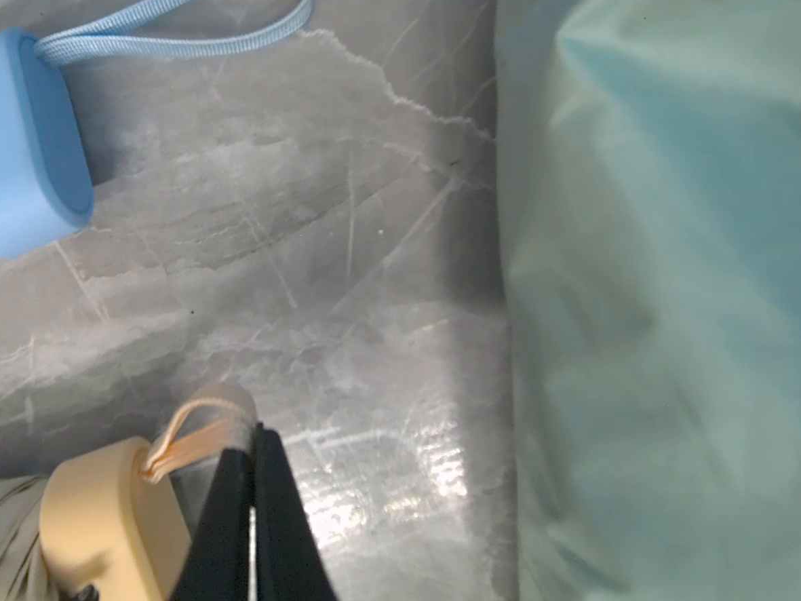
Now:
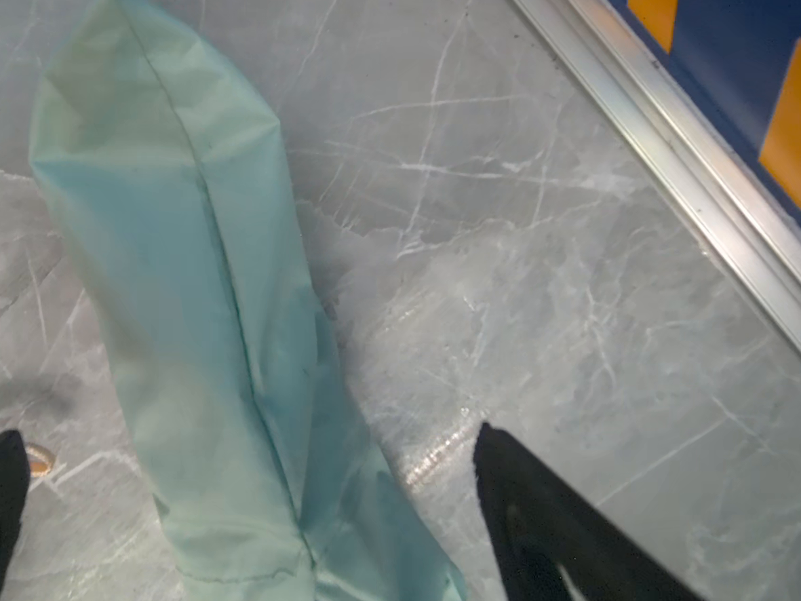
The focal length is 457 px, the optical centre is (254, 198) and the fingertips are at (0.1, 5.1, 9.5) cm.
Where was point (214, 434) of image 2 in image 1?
[797, 529]
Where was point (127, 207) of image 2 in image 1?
[702, 144]
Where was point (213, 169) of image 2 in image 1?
out of view
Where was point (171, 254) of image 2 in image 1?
[767, 237]
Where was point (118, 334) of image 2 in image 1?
[596, 311]
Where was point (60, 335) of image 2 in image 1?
[368, 275]
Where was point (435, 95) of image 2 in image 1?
out of view
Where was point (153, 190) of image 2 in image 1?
[738, 129]
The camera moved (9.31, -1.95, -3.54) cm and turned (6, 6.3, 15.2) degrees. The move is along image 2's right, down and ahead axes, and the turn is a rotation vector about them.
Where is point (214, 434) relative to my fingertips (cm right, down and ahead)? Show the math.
Same point in image 1: (797, 529)
Lens distortion: small
With the camera's turn undone = (797, 529) rotated by (-6, -6.3, -15.2) degrees = (783, 416)
Shift in x = 783 - 214 = 569 px
Pixels from centre = 783 - 254 = 529 px
Depth = (focal length * move right - pixels from centre * move ahead) / shift = (457 * 9.31 - 529 * (-3.54)) / 569 = (4254.67 - (-1872.66)) / 569 = 6127.33 / 569 = 10.8 cm
Right of the camera ≈ -1.0 cm
Down from the camera ≈ 5.2 cm
From the fingertips = (right, down, depth) - fingertips = (-1.0, 5.2, 10.8) - (0.1, 5.1, 9.5) = (-1.1, 0.1, 1.3) cm
Would the fingertips close on that exact spot? maybe
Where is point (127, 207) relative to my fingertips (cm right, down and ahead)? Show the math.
Same point in image 1: (702, 144)
Lens distortion: small
With the camera's turn undone = (702, 144) rotated by (-6, -6.3, -15.2) degrees = (587, 97)
Shift in x = 587 - 127 = 460 px
Pixels from centre = 587 - 254 = 333 px
Depth = (focal length * move right - pixels from centre * move ahead) / shift = (457 * 9.31 - 333 * (-3.54)) / 460 = (4254.67 - (-1178.82)) / 460 = 5433.49 / 460 = 11.8 cm
Right of the camera = (x - centre x) * depth / focal length = (127 - 254) * 11.8 / 457 = -3.3 cm
Down from the camera = (y - centre y) * depth / focal length = (207 - 198) * 11.8 / 457 = 0.2 cm
From the fingertips = (right, down, depth) - fingertips = (-3.3, 0.2, 11.8) - (0.1, 5.1, 9.5) = (-3.4, -4.9, 2.3) cm
Would the fingertips close on that exact spot? no
